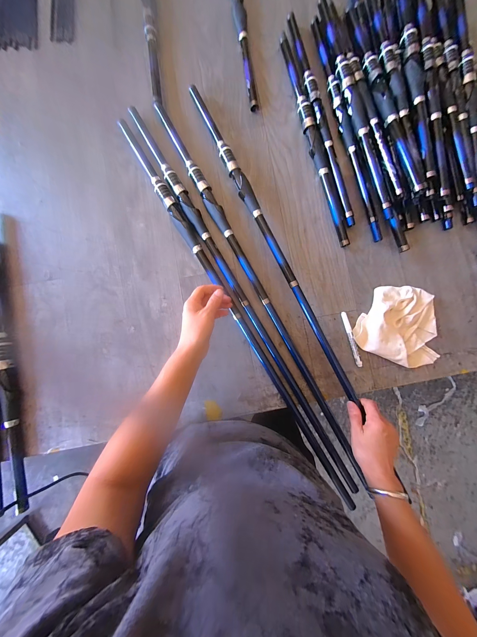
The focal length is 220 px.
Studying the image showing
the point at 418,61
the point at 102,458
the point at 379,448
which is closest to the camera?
the point at 102,458

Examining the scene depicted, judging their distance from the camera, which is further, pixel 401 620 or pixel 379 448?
pixel 379 448

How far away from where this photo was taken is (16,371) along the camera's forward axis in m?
0.463

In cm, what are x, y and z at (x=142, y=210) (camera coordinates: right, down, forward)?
(-21.4, -24.1, 49.5)

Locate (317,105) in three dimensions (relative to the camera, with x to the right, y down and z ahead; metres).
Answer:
(0.180, -0.482, 0.502)

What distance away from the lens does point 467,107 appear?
0.479 meters

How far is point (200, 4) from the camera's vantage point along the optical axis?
0.532m

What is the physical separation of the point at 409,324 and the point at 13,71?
105.9 cm

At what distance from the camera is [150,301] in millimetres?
482

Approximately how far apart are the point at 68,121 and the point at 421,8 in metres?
0.816

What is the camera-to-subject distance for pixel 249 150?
51.6 centimetres

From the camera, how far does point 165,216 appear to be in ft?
1.613

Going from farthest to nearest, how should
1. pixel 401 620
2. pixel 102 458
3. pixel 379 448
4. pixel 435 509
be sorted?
pixel 435 509 > pixel 379 448 > pixel 102 458 > pixel 401 620

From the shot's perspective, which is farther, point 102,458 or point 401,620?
point 102,458

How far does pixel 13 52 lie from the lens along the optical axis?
513mm

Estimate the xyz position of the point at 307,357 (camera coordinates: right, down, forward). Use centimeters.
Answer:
(15.0, 8.6, 48.5)

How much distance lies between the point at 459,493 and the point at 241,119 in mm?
1974

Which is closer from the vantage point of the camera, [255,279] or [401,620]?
[401,620]

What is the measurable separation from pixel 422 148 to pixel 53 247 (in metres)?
0.801

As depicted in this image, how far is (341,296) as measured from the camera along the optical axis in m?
0.499

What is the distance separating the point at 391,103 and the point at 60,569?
0.828 m

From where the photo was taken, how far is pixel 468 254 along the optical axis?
50.5 cm

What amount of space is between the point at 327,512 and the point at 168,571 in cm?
17.4
